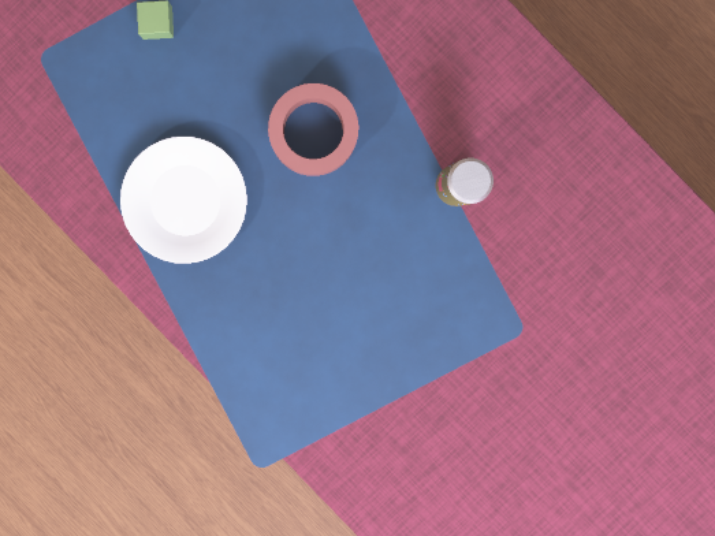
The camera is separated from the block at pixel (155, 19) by 1.3 m.
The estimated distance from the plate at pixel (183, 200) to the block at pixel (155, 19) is 0.2 m.
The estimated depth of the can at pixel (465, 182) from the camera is 1.2 m.
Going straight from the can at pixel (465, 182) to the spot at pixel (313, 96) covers 0.2 m.
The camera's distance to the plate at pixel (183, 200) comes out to 1.4 m.
